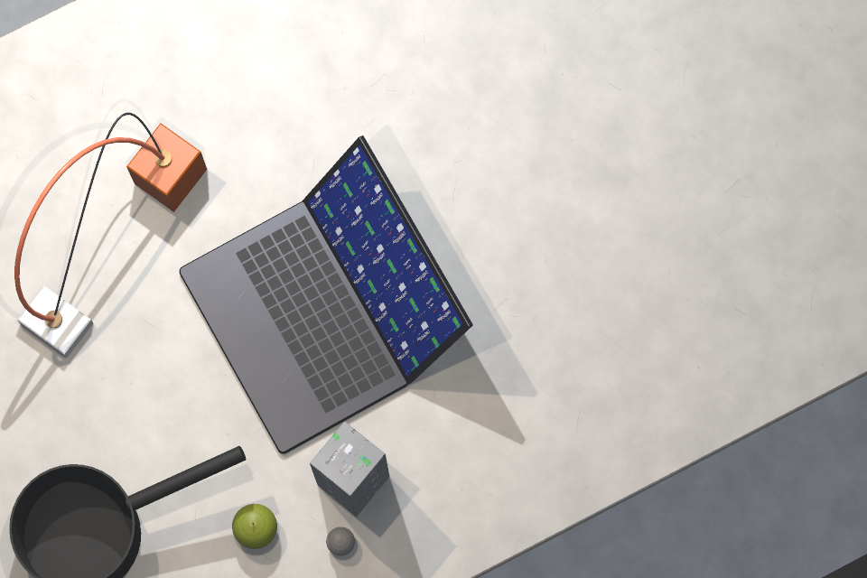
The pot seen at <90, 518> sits 3.82m from the camera.
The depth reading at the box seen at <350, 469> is 3.64m.
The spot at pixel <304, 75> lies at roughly 3.97m from the camera.
